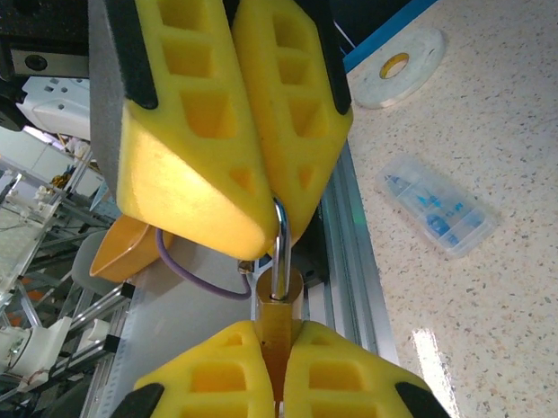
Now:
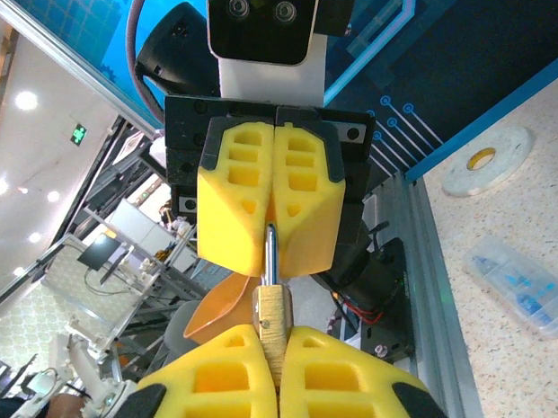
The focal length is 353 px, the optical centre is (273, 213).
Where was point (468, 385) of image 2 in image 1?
[379, 307]
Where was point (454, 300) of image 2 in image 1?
[366, 222]
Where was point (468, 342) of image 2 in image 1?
[379, 265]
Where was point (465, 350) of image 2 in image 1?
[377, 272]
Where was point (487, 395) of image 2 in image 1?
[396, 316]
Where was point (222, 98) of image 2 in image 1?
out of view
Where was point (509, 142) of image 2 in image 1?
[423, 47]
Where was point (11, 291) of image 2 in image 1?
out of view
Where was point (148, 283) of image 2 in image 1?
[48, 214]
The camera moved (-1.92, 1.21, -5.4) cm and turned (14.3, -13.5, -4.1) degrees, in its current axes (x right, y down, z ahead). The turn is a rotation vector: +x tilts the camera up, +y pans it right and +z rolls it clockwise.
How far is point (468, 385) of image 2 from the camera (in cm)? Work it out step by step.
Same point in image 1: (379, 307)
Lens distortion: small
Without the rotation = (379, 307) rotated by (-14.3, 13.5, 4.1) degrees = (486, 442)
Disparity in y = 442 - 385 = 57 px
Pixels from centre = 442 - 213 = 229 px
Depth = (focal length × move down - pixels from centre × move ahead) / disparity = (353 × 1.21 - 229 × (-5.4)) / 57 = (427.13 - (-1236.6)) / 57 = 1663.73 / 57 = 29.2 cm
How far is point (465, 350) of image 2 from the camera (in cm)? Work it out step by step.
Same point in image 1: (377, 272)
Lens distortion: small
Without the rotation = (377, 272) rotated by (-14.3, 13.5, 4.1) degrees = (481, 394)
Disparity in y = 394 - 350 = 44 px
Pixels from centre = 394 - 213 = 181 px
Depth = (focal length × move down - pixels from centre × move ahead) / disparity = (353 × 1.21 - 181 × (-5.4)) / 44 = (427.13 - (-977.4)) / 44 = 1404.53 / 44 = 31.9 cm
